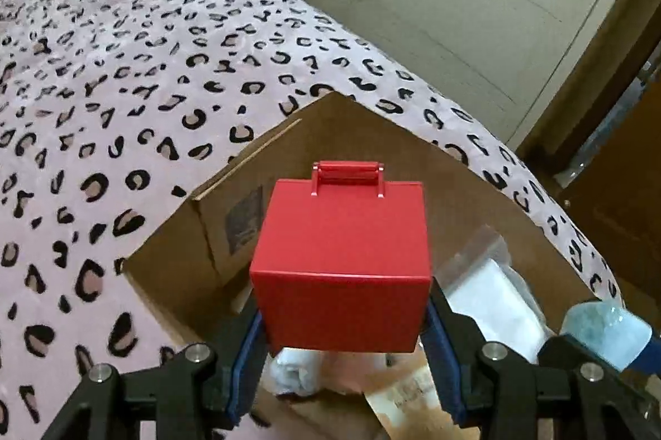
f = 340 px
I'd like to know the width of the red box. 4.7 cm
